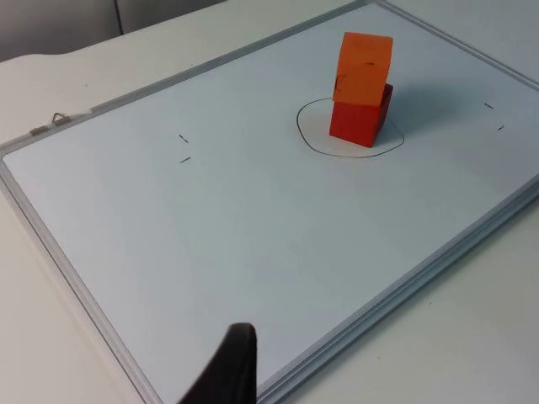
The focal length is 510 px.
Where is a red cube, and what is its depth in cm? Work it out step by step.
Location: (356, 124)
Edges: (334, 104), (385, 117)
Apparent size = √((385 − 334)² + (117 − 104)²) = 53 px
True size ≈ 6.0 cm
Distance = focal length × true size ÷ apparent size = 510 × 6.0 ÷ 53 = 57.7 cm
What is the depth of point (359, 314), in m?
0.434
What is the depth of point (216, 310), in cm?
43.2
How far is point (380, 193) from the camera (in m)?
0.524
